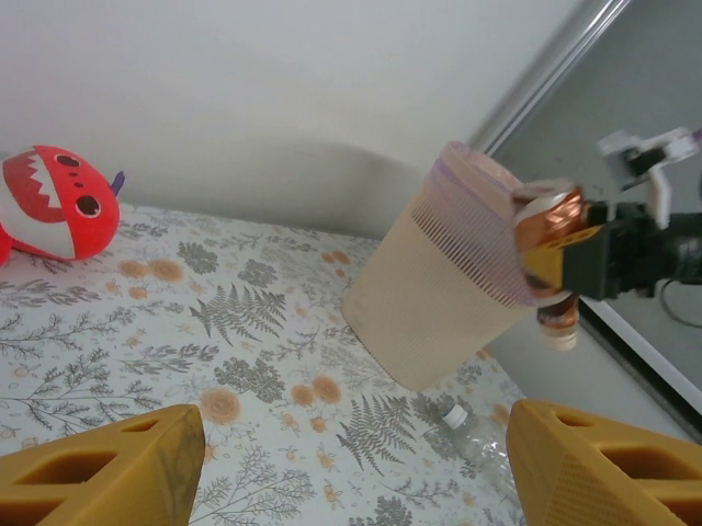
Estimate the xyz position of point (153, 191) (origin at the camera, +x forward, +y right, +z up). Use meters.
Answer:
(0.655, -0.295, 0.110)

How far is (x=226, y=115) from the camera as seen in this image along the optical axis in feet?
2.069

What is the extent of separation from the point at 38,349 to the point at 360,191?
0.656 m

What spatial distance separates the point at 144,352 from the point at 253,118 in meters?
0.387

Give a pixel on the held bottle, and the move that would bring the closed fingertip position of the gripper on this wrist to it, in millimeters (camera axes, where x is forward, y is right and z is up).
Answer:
(552, 232), offset (277, 176, 61)

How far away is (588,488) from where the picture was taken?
0.208ft

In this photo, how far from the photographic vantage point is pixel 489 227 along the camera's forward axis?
0.516 meters

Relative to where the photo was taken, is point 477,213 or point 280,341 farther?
point 280,341

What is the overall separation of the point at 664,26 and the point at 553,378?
71.5 centimetres

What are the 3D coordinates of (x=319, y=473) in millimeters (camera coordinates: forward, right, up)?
(449, -28, -221)

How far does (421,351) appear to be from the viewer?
24.00 inches

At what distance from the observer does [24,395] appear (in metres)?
0.348

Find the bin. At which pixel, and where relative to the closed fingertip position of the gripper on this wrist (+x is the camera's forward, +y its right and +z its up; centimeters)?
[439, 297], offset (47.9, 12.1, -1.1)

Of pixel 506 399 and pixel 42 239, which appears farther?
pixel 506 399

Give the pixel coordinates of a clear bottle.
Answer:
(459,419)

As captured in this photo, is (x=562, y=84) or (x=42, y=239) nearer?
(x=42, y=239)

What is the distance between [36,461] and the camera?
0.068 metres

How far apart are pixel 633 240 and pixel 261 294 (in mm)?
446

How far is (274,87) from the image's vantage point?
63.9 cm

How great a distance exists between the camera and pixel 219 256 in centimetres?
62.0
